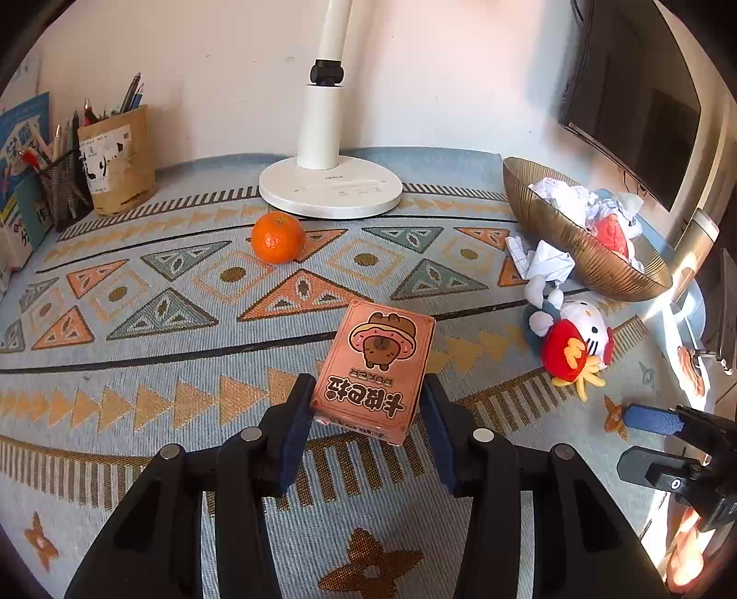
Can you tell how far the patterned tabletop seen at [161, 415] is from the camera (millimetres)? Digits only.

109

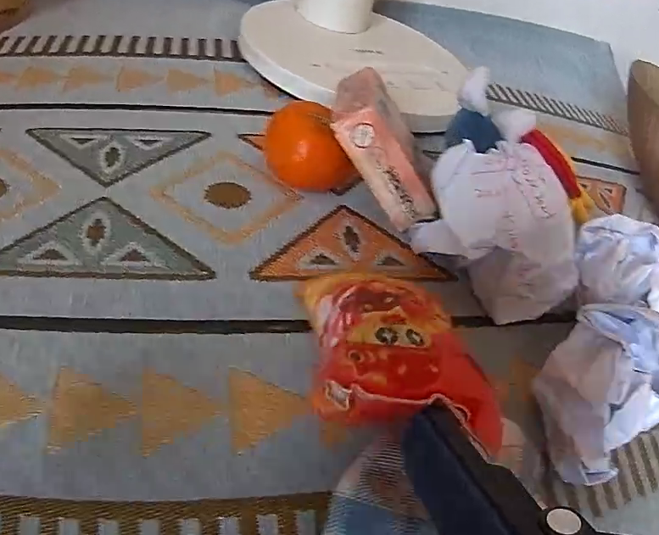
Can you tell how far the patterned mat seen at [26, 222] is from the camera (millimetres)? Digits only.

168

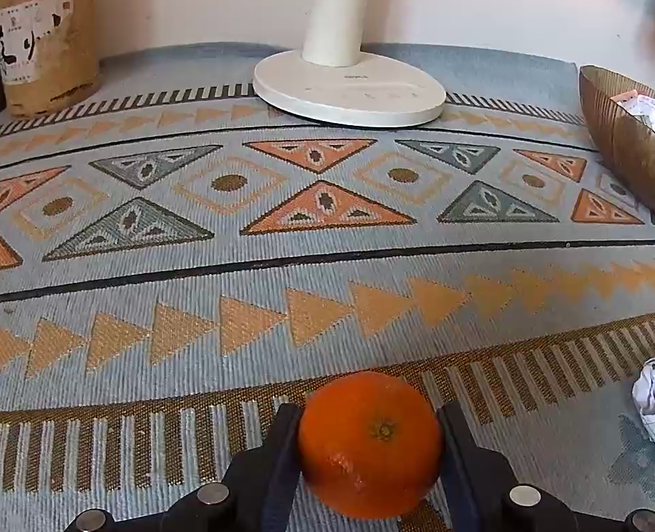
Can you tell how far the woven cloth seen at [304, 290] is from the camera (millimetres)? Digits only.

168

